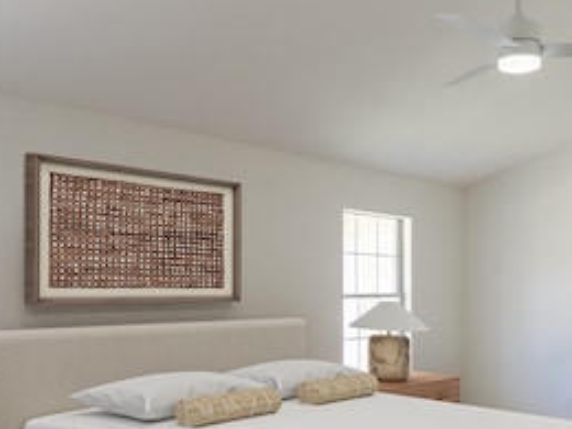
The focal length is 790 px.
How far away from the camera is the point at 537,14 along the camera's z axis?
4.08 m

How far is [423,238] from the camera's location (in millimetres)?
6566

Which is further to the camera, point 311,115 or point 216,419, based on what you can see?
point 311,115

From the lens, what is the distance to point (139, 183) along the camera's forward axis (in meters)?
4.63

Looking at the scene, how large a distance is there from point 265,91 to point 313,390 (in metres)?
1.68

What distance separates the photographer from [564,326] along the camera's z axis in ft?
20.0

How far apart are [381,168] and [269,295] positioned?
1491mm

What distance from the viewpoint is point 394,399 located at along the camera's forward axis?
4.43 m

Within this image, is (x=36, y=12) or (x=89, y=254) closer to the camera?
(x=36, y=12)

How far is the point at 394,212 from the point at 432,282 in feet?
2.53

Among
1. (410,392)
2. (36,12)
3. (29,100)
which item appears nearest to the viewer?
(36,12)

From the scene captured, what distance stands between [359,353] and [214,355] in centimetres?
164

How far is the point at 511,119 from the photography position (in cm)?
553

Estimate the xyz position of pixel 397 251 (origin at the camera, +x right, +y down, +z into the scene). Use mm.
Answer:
(934, 314, 6523)

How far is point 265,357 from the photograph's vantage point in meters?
4.99

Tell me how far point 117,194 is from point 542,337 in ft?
12.0

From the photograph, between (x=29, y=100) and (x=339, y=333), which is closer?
(x=29, y=100)

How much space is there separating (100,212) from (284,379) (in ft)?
4.36

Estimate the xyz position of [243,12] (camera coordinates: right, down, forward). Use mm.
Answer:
(-169, -893, 3736)

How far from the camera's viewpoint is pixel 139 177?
4638mm

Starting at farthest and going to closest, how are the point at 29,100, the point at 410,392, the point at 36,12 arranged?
the point at 410,392 → the point at 29,100 → the point at 36,12

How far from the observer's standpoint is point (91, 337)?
13.7 feet

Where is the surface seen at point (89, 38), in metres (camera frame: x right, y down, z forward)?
(-0.84, -0.76, 3.78)
